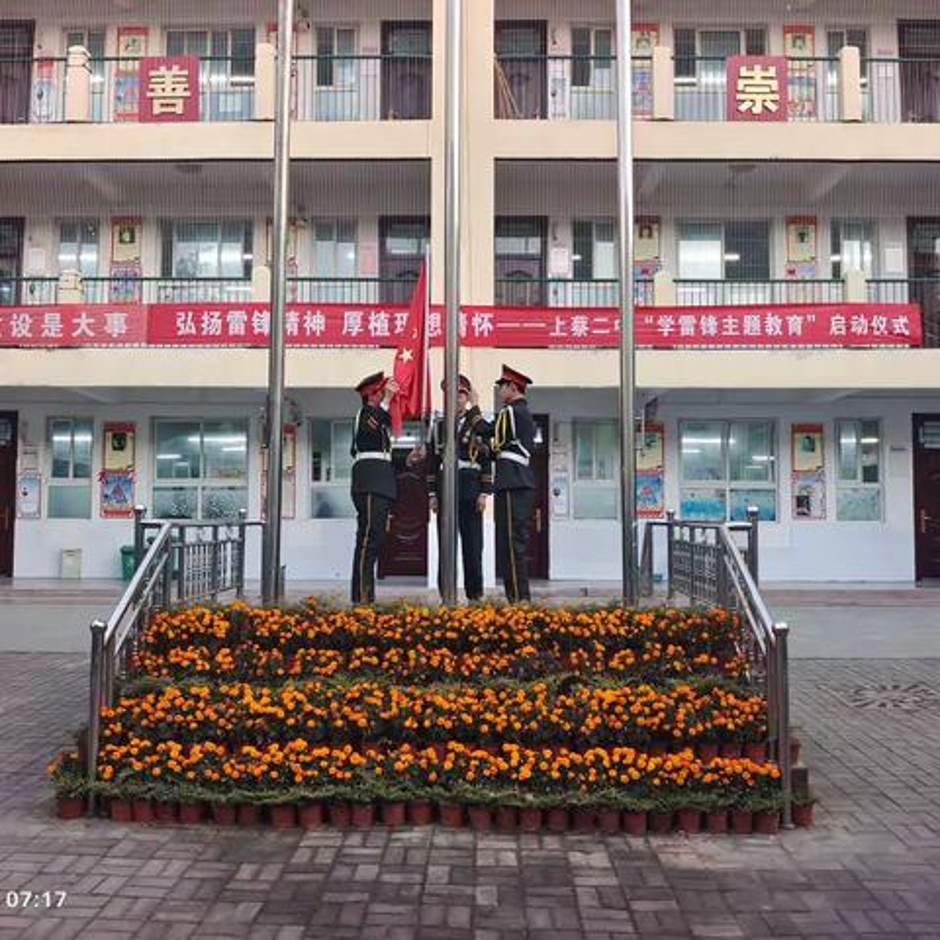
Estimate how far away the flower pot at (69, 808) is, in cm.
454.7
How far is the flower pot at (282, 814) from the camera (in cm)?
443.8
